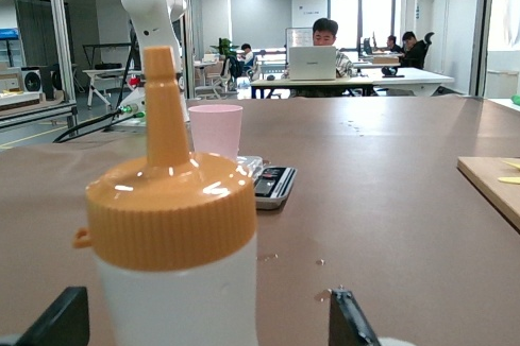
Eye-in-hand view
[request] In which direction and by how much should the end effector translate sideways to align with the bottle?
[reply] 0.8cm to the left
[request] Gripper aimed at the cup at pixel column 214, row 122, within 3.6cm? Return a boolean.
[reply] false
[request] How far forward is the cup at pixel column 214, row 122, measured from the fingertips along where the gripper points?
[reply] about 39.1cm
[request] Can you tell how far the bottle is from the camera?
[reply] about 10.9cm
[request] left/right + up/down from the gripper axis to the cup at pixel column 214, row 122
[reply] 2.0cm to the left, then 4.9cm up
